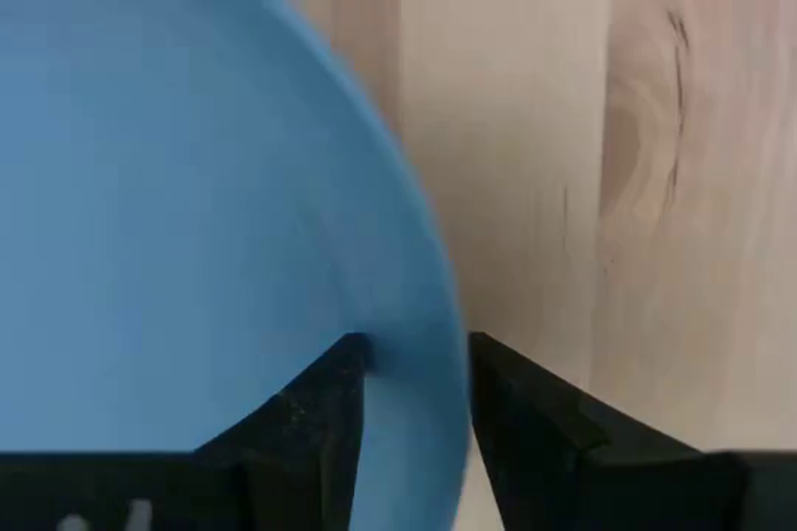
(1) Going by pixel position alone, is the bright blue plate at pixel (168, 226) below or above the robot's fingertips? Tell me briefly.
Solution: In the shot, the bright blue plate at pixel (168, 226) is above the robot's fingertips.
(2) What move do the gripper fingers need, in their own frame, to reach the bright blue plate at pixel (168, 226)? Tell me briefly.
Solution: Looks like 2.5 inches left, 0.9 inches up and 0.8 inches forward.
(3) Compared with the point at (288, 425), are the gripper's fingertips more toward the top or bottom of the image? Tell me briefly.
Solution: The gripper's fingertips are closer to the top edge than the point at (288, 425).
